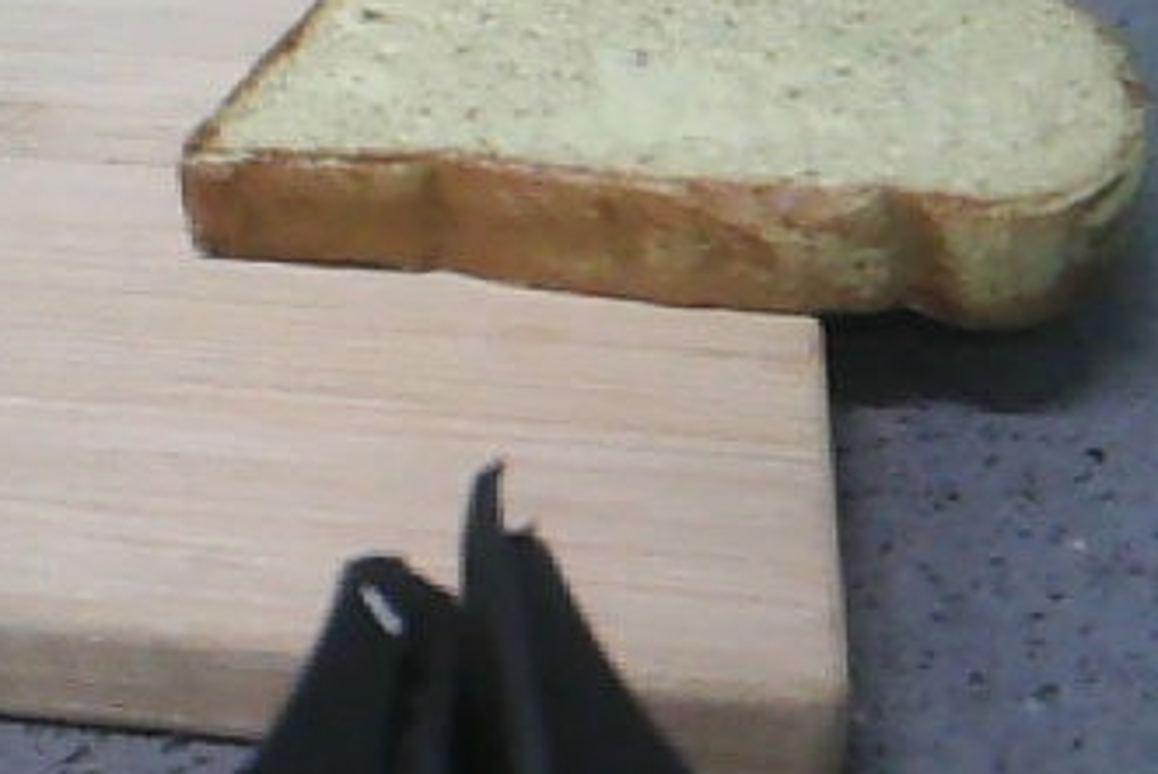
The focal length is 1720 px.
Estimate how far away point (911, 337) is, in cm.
27.6
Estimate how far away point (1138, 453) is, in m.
0.248
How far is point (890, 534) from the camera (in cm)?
23.3
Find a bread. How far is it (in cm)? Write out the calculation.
Location: (652, 110)
Edges: (242, 78), (1142, 148)
Apparent span = √((1142 - 242)² + (148 - 78)²) = 903 px
Real span ≈ 14.0 cm
Distance = focal length × real span / apparent span = 1720 × 14.0 / 903 = 26.7 cm
